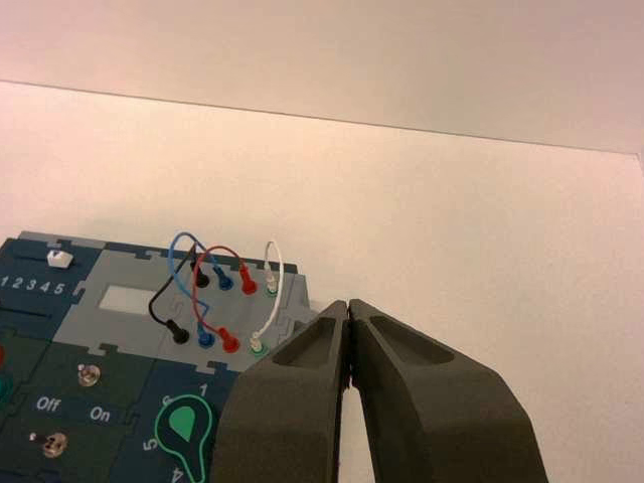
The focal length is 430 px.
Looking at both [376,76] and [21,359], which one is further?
[376,76]

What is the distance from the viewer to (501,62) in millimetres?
527

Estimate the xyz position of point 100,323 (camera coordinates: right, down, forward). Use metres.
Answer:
(-0.197, 0.073, 0.381)

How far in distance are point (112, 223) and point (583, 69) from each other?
0.613m

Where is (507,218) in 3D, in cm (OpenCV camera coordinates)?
(23.1, -2.8, 52.9)

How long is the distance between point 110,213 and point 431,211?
408mm

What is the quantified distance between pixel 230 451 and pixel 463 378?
0.143ft

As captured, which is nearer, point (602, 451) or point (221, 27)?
point (602, 451)

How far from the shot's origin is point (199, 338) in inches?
14.14

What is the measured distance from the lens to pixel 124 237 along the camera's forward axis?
526 millimetres

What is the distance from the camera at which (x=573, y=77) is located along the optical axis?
0.527 metres

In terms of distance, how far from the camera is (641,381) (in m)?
0.408

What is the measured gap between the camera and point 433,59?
544 millimetres

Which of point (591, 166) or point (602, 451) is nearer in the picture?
point (602, 451)

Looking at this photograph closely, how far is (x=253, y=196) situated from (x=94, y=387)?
0.958 feet

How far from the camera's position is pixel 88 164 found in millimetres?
606

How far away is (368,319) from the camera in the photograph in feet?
0.392
